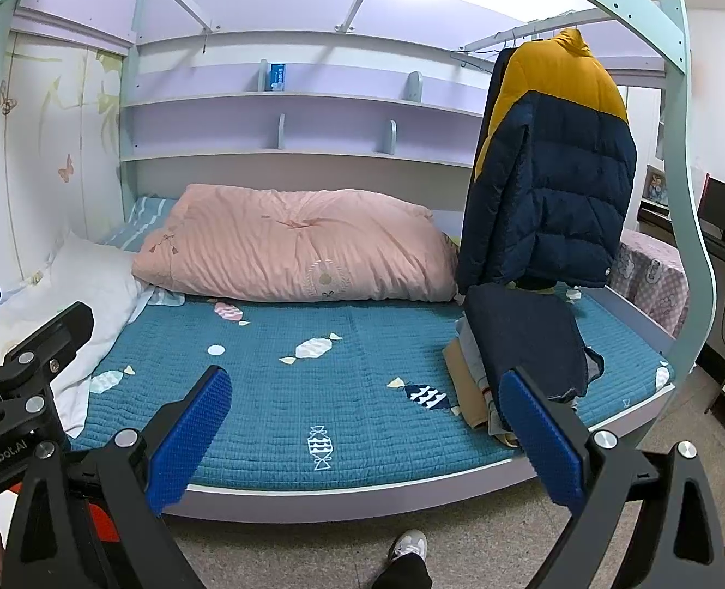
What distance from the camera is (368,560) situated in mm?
663

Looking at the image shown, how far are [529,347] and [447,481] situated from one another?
0.292 meters

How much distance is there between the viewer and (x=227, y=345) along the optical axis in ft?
2.454

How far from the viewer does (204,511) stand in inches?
18.47

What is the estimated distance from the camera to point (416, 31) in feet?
3.690

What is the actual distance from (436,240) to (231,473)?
0.805 metres

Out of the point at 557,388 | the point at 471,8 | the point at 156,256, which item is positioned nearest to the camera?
the point at 557,388

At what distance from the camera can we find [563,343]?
59.9cm

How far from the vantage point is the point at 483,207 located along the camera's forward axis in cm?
75.9

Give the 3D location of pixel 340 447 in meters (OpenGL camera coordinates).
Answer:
(-0.037, -0.264, -0.534)

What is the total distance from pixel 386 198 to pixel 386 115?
434 mm

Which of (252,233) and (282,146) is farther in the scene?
(282,146)

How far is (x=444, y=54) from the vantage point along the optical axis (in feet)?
4.010

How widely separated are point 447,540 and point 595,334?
2.511 feet

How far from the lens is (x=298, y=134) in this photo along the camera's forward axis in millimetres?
1256

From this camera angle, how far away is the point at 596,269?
850 mm

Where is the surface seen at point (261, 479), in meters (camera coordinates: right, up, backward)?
(-0.162, -0.300, -0.465)

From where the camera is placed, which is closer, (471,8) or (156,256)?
(156,256)

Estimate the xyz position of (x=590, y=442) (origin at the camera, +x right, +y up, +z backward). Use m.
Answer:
(0.060, -0.040, -0.068)

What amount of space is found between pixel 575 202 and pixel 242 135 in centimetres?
124.9

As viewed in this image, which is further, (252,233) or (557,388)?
(252,233)

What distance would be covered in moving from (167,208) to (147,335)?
73.1cm

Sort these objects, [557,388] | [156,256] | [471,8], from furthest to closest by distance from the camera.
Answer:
1. [471,8]
2. [156,256]
3. [557,388]
